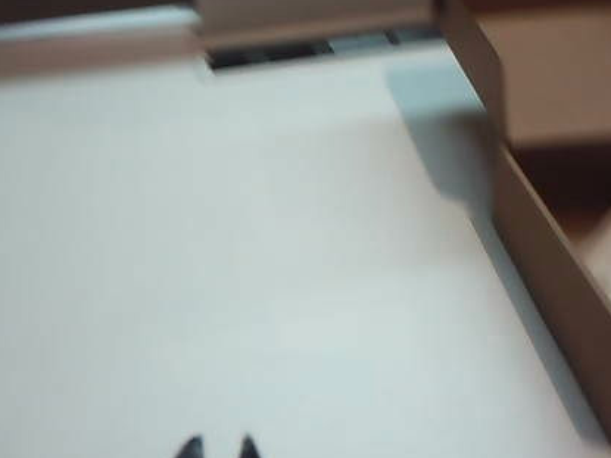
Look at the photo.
**Is pixel [130, 336] farther from the camera than pixel [392, 118], or is it the other way around?**
Farther: pixel [392, 118]

**What is the depth value of pixel [495, 301]?**
Somewhere near 433 mm.

**Depth of pixel [404, 445] from the viewer?**
Estimated at 355 mm.

**Depth-wise, pixel [195, 395] or pixel [274, 273]: which comes first?**
I'd say pixel [195, 395].

**Pixel [476, 337] is less than 500 mm from camera, true?**
yes

**Calculate the distance from pixel [195, 395] to pixel [274, 273].**
~106 mm

